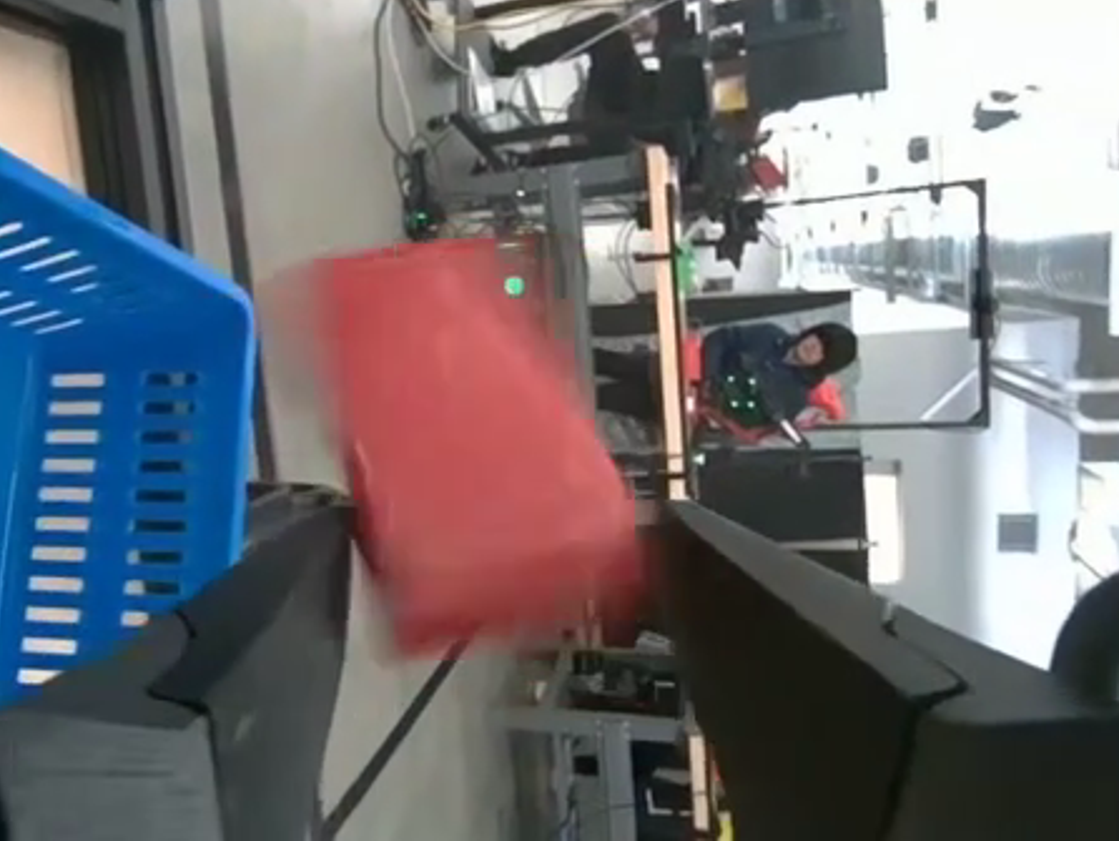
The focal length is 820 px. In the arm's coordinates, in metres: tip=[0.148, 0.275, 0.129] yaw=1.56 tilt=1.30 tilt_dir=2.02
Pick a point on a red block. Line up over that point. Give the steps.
Red block: pixel (472, 450)
Spot straight below the gripper: (514, 539)
Error right in the image ≈ -0.002 m
Error up in the image ≈ 0.012 m
Image right, in the arm's axes = (cos(yaw), sin(yaw)) = (cos(1.56), sin(1.56)) = (0.011, 1.000)
Image up, in the arm's axes = (-sin(yaw), cos(yaw)) = (-1.000, 0.011)
Move = error right · image right + error up · image up = -0.002 · (0.011, 1.000) + 0.012 · (-1.000, 0.011) = (-0.012, -0.002) m
New position = tip + move = (0.148, 0.275) + (-0.012, -0.002) = (0.136, 0.273) m
Distance to move = √((-0.012)² + (-0.002)²) = 0.012 m
Lined up already (within 0.02 m)? 0.012 < 0.02, so yes
